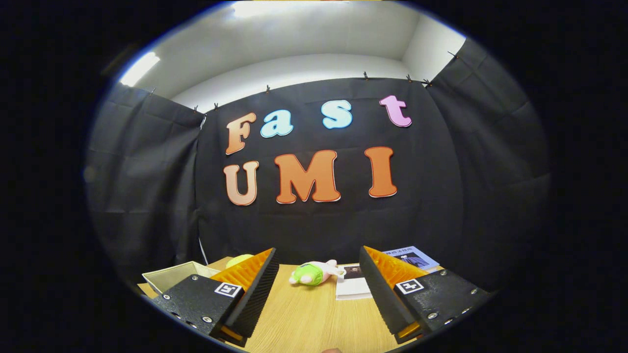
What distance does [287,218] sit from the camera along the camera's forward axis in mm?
843

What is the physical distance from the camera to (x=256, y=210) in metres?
0.89

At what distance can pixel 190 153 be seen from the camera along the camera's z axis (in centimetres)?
97.7

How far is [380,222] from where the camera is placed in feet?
2.48

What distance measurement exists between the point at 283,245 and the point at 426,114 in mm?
1280

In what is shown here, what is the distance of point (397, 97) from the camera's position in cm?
84.4

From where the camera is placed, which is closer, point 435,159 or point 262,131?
point 435,159

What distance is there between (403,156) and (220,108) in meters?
1.55

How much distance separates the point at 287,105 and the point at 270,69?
29.75 inches

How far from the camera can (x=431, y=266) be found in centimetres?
31.6

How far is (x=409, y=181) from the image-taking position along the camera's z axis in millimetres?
758

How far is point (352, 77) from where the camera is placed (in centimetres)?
94.2

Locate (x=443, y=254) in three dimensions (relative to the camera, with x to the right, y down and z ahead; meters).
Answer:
(0.740, 0.487, 0.644)

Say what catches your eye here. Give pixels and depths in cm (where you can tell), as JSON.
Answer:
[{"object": "white booklet", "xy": [352, 287], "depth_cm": 39.7}, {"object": "wooden table", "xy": [309, 319]}, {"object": "pale open-topped box", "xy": [171, 276]}]

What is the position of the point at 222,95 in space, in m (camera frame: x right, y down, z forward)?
(-0.986, -1.023, 1.192)

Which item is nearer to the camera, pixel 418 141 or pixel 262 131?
pixel 418 141

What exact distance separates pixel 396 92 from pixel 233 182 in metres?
1.30
